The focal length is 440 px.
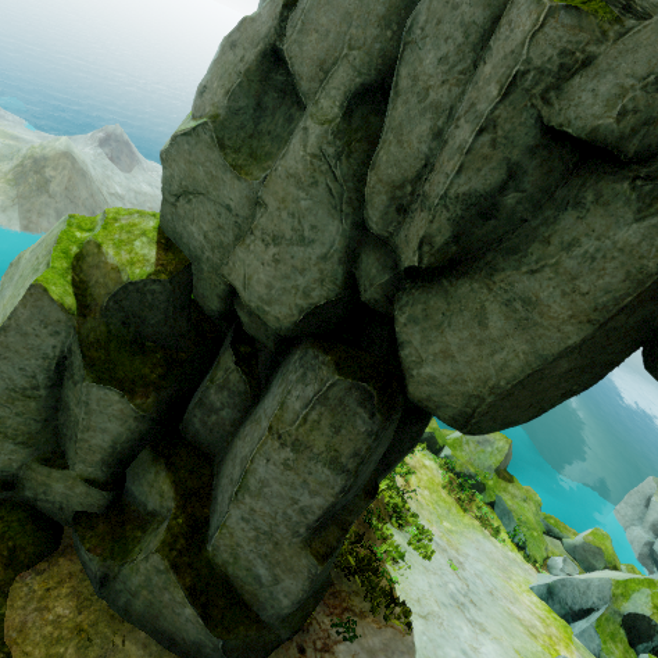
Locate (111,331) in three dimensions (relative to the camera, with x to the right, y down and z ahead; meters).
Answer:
(-4.41, 0.03, 8.57)

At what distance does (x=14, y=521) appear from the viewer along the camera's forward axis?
8.93m

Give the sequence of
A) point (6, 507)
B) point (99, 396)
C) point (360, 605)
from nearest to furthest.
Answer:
point (99, 396)
point (6, 507)
point (360, 605)

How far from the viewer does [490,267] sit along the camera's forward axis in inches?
213

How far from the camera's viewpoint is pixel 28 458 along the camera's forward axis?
9.09 meters

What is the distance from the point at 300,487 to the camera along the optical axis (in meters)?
8.01

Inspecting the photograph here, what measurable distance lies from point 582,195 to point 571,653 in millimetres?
15695

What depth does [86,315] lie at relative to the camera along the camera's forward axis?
8109 millimetres

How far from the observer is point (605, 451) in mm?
67116

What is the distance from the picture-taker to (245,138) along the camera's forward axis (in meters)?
6.88

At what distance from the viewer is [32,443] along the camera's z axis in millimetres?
8985

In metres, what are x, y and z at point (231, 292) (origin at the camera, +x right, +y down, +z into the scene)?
(-2.02, -0.76, 8.85)

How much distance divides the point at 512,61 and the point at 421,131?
125 centimetres

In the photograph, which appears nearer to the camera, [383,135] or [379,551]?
[383,135]

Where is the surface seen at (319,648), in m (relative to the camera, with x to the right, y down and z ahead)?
(-0.25, 7.04, 9.97)

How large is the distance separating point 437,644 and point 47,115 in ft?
303

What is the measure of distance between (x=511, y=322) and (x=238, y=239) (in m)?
4.70

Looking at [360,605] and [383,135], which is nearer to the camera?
[383,135]

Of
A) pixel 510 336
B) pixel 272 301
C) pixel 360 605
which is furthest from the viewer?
pixel 360 605

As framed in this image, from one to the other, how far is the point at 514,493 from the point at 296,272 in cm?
2191

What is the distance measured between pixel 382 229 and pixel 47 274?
6.09 m

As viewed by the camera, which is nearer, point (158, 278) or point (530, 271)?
point (530, 271)

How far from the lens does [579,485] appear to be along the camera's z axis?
152ft
